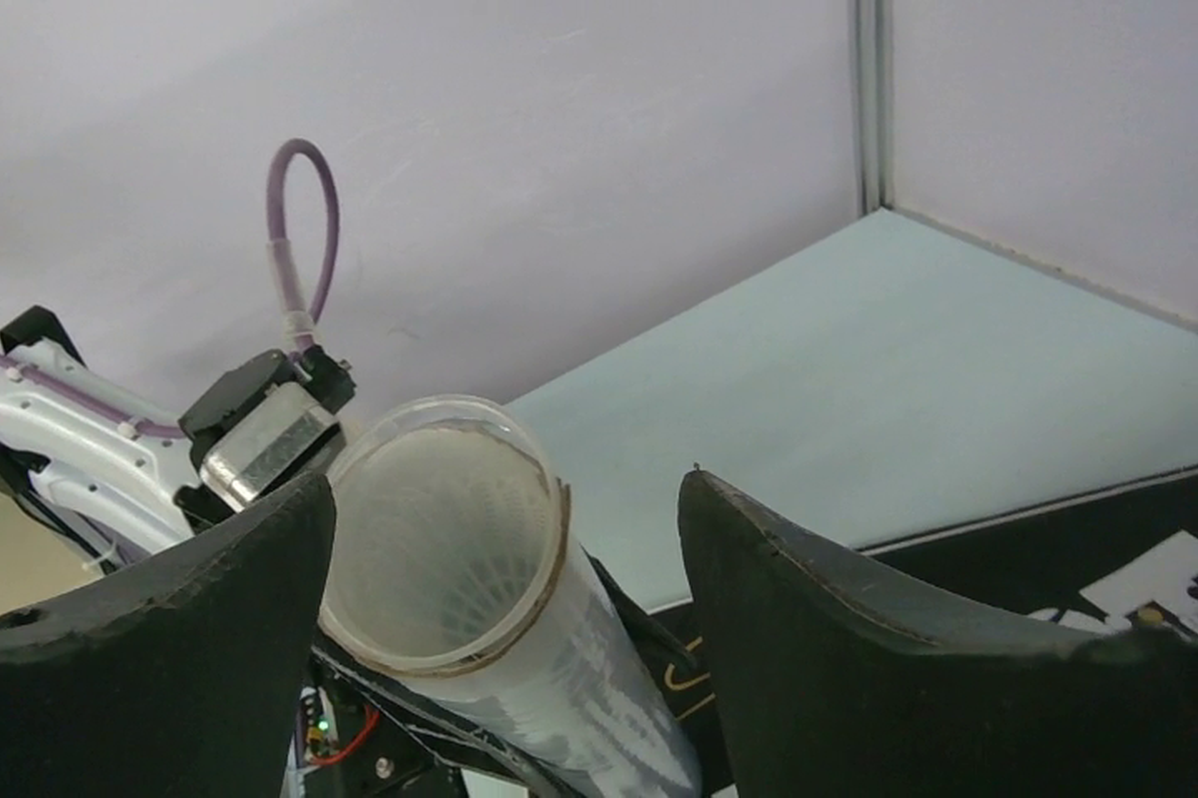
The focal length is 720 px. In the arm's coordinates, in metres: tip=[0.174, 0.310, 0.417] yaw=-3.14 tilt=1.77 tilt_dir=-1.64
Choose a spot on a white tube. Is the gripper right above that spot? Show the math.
White tube: at (466, 605)
Going straight down, the gripper lands at: (541, 564)
Gap right in the picture ≈ -0.020 m
Gap up in the picture ≈ -0.004 m
Picture right, in the arm's axes = (cos(yaw), sin(yaw)) = (cos(-3.14), sin(-3.14)) = (-1.000, -0.002)
Picture up, in the arm's axes = (-sin(yaw), cos(yaw)) = (0.002, -1.000)
Move = gap right × picture right + gap up × picture up = -0.020 × (-1.000, -0.002) + (-0.004) × (0.002, -1.000) = (0.020, 0.004) m
New position = tip + move = (0.174, 0.310) + (0.020, 0.004) = (0.194, 0.314) m
Distance to move = √(0.020² + 0.004²) = 0.02040 m
Lined up (within 0.02 m)? 0.02040 ≥ 0.02, so no
